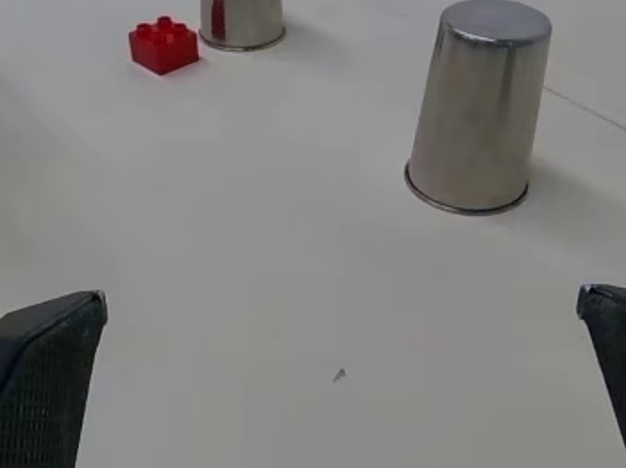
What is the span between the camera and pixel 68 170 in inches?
13.32

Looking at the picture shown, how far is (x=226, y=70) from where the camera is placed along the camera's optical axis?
16.50 inches

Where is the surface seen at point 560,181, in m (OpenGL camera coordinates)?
(0.116, 0.025, -0.337)

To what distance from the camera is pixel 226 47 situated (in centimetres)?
44.4

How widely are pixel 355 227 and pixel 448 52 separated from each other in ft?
0.27

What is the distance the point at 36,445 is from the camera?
73 mm

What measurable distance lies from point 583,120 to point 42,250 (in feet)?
0.91

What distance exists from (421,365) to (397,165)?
0.12 m

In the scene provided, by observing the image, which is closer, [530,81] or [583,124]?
[530,81]

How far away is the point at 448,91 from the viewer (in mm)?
295

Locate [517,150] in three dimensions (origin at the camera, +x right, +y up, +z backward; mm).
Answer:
(87, 35, -307)

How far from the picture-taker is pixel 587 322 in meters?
0.10

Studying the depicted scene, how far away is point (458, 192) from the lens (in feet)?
1.03

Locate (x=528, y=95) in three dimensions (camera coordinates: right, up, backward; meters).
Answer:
(0.087, 0.056, -0.293)

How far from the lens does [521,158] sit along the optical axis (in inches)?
12.27

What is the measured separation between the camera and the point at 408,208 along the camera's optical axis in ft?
1.05

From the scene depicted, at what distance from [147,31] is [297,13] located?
111 millimetres

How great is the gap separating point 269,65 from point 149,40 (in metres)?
0.07
